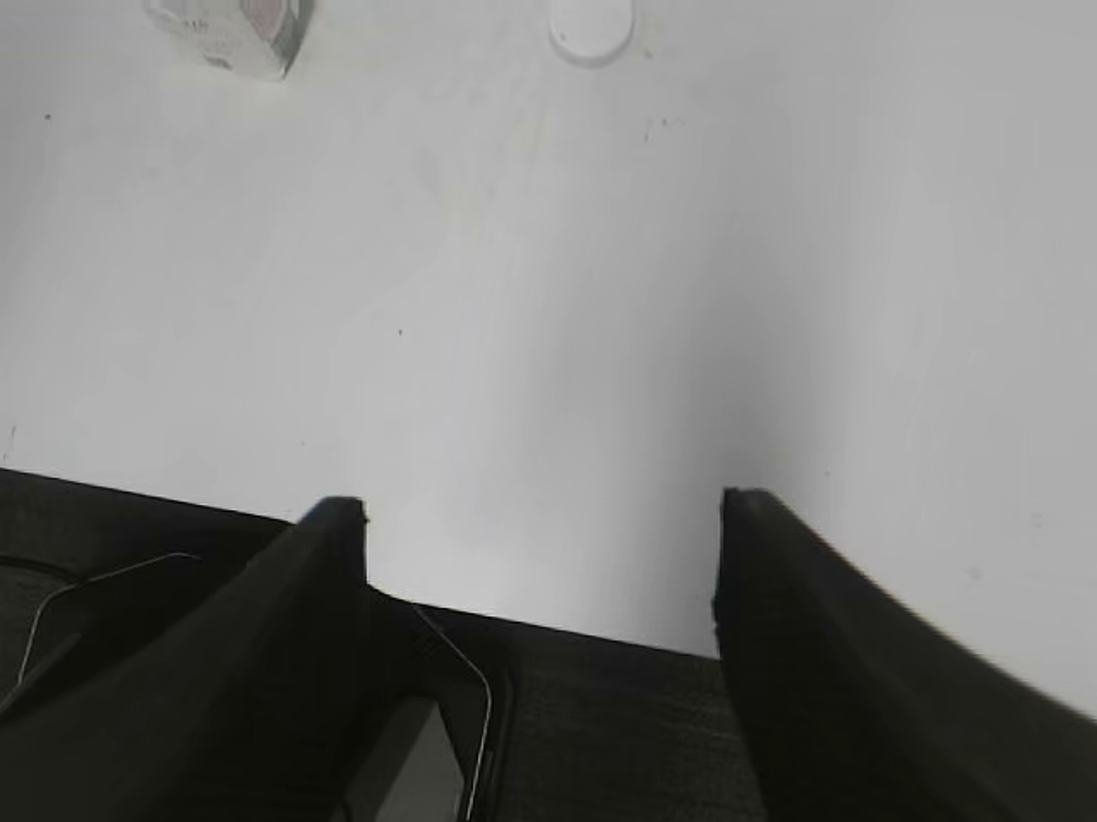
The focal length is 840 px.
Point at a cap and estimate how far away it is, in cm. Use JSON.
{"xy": [592, 28], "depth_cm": 39.1}
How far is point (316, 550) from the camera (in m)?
0.099
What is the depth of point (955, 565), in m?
0.365
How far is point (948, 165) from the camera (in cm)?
38.6
